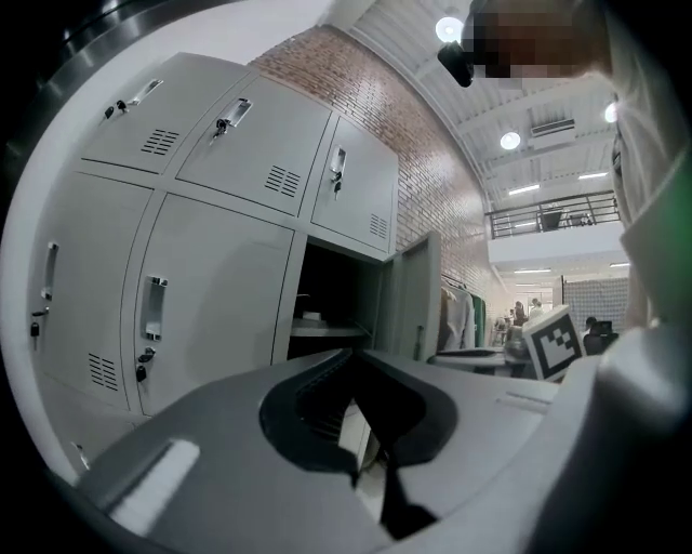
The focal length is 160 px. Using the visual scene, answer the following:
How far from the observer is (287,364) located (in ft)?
0.253

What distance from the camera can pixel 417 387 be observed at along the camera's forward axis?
2.23 inches

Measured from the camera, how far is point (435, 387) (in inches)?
2.13

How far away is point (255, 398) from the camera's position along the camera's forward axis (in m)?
0.047

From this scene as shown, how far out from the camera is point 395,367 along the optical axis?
0.076 metres
